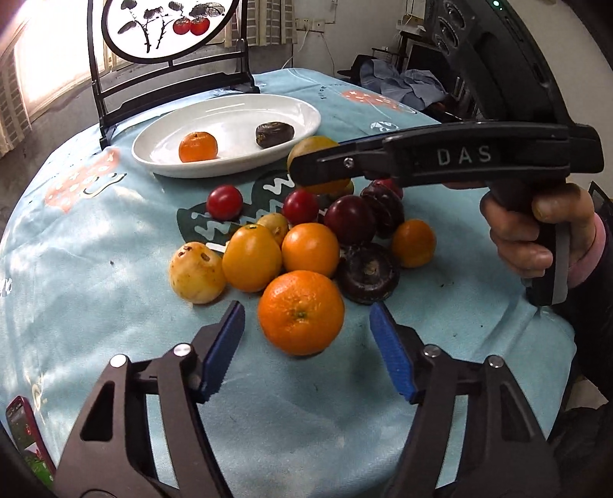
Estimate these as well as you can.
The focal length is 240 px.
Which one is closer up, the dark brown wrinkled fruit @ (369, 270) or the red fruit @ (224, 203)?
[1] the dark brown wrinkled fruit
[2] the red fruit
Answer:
[1]
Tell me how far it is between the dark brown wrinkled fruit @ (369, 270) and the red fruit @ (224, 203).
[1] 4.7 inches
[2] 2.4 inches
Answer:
[1]
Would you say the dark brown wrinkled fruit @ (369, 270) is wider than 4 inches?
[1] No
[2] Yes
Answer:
[1]
